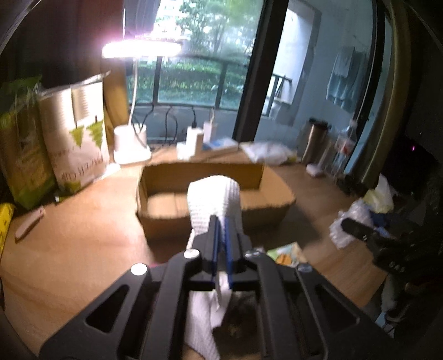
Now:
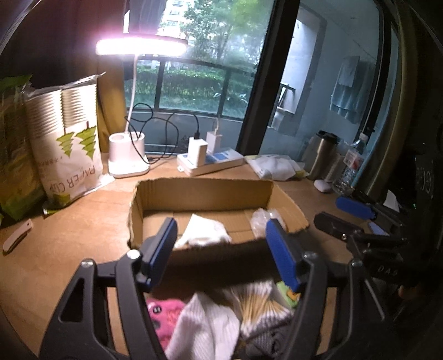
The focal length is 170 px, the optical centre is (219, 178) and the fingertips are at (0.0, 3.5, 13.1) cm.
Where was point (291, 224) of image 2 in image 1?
[279, 201]
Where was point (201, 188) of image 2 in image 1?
[199, 172]
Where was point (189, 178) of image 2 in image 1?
[188, 163]
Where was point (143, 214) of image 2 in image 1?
[147, 194]
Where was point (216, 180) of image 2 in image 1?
[212, 164]
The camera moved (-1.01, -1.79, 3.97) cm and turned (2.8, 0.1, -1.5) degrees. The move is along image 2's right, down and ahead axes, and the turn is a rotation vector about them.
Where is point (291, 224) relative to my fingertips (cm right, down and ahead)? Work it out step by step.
Match in image 1: (279, 201)
Lens distortion: too large to triangulate
Depth by eye ≈ 27.8 cm
Right of the camera ≈ 13.0 cm
Down from the camera ≈ 8.3 cm
From the fingertips = (right, down, depth) − fingertips = (13.0, 8.3, 27.8) − (0.0, 3.5, 13.1) = (13.0, 4.8, 14.7) cm
Between the fingers? no
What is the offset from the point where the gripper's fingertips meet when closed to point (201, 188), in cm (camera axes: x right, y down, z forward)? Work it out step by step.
Match in image 1: (199, 172)
Lens distortion: small
Corrected for the turn = (199, 172) rotated by (-2.8, -0.1, 1.5) degrees = (199, 180)
Shift in y = 180 − 188 = -8 px, too small to triangulate
Depth by eye ≈ 29.3 cm
Right of the camera = (x − centre x) × depth ÷ focal length = (201 − 219) × 29.3 ÷ 170 = -3.1 cm
Down from the camera = (y − centre y) × depth ÷ focal length = (188 − 178) × 29.3 ÷ 170 = 1.7 cm
From the fingertips = (right, down, depth) − fingertips = (-3.1, 1.7, 29.3) − (0.0, 3.5, 13.1) = (-3.1, -1.8, 16.2) cm
Between the fingers? no
